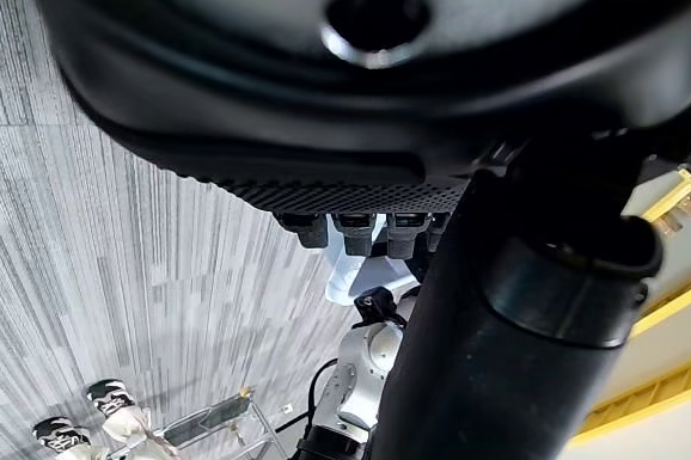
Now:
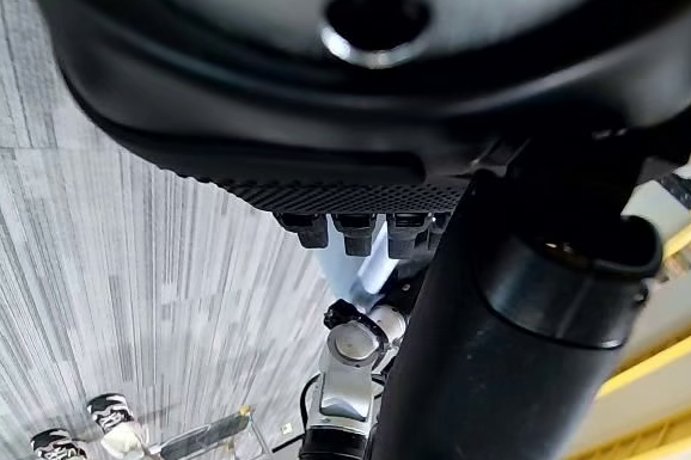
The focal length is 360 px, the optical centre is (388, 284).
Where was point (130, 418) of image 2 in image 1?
[131, 403]
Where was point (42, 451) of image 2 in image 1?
[45, 439]
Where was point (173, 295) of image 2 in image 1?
[164, 276]
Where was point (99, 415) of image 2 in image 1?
[100, 401]
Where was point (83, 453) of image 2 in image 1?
[86, 440]
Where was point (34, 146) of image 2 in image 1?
[11, 123]
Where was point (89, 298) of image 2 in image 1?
[78, 281]
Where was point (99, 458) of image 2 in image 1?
[103, 444]
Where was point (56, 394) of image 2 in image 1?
[54, 382]
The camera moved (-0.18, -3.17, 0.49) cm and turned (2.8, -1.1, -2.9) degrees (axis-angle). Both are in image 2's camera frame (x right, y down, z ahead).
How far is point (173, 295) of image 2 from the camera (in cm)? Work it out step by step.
Match in image 1: (164, 276)
Lens distortion: small
Without the rotation = (164, 276) rotated by (-2.8, 1.1, 2.9) degrees = (174, 283)
Disparity in y = 283 - 295 = -12 px
Pixels from centre = 283 - 284 = -1 px
Depth = (focal length * move down - pixels from centre * move ahead) / disparity = (360 * (-3.17) - (-1) * 0.49) / (-12) = (-1141.2 - (-0.49)) / (-12) = -1140.71 / (-12) = 95.1 cm
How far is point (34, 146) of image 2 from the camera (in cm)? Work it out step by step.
Match in image 1: (11, 123)
Lens distortion: too large to triangulate
Estimated depth ≈ 52.9 cm
